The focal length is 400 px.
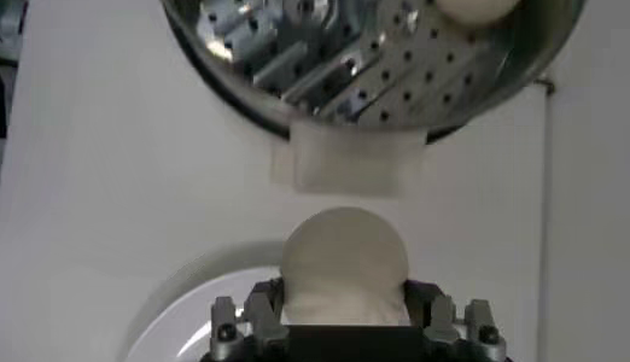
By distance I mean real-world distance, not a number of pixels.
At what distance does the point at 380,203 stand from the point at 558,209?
0.215 m

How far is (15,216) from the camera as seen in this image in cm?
40.3

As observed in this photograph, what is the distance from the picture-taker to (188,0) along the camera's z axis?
0.949 feet

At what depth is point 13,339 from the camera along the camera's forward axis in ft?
1.262

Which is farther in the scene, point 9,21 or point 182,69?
point 9,21

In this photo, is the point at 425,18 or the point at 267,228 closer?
the point at 425,18

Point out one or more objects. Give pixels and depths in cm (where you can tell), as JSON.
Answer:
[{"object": "bun", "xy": [345, 264]}, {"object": "steamer", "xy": [333, 87], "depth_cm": 30.3}]

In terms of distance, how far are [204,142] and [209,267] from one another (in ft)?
0.433

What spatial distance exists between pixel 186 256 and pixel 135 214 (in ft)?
0.223

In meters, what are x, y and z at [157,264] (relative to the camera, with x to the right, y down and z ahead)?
(-0.161, 0.086, 0.410)

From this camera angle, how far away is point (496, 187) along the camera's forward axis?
464mm

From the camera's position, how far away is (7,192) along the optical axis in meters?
0.405

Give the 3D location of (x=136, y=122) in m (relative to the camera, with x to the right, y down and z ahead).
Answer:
(-0.188, -0.061, 0.430)

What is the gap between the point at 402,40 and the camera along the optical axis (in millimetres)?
313

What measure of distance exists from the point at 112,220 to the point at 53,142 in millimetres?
101

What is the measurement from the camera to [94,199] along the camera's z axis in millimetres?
413

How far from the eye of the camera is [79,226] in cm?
40.8

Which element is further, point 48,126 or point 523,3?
point 48,126
